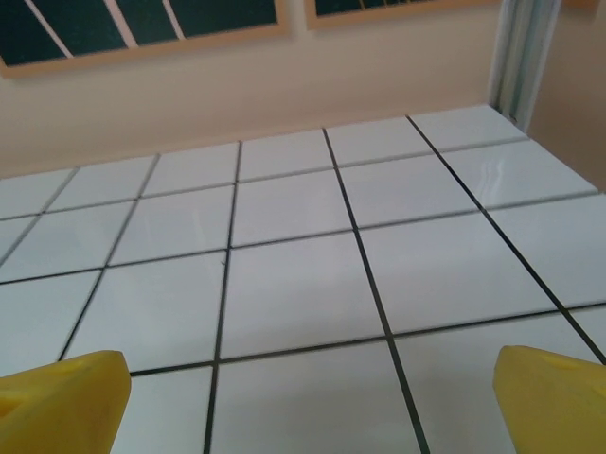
What's the camera's distance to the spot at pixel <496, 277> (mm)? Return JSON.
Answer:
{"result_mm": 236}
How far from the camera would you say the spot at pixel <91, 333> is (mm)? Return JSON.
Answer:
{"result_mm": 242}
In this image, which is closer: the spot at pixel <443, 316> or the spot at pixel <462, 47>? Return JSON.
Answer:
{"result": "spot at pixel <443, 316>"}
I want to know how far the spot at pixel <91, 333> is from the spot at pixel <443, 316>. In mm, please. Return JSON.
Answer:
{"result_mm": 222}
